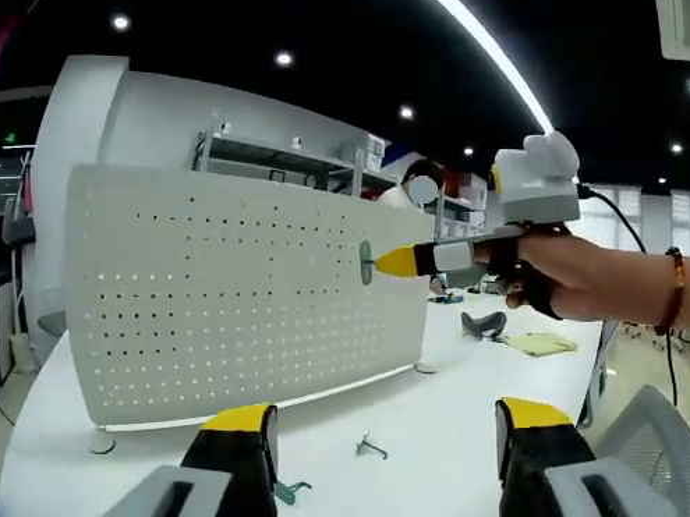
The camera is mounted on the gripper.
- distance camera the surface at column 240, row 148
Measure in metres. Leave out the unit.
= 2.29
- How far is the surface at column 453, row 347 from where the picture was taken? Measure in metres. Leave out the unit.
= 0.82
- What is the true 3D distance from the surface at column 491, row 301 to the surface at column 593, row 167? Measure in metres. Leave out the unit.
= 4.60
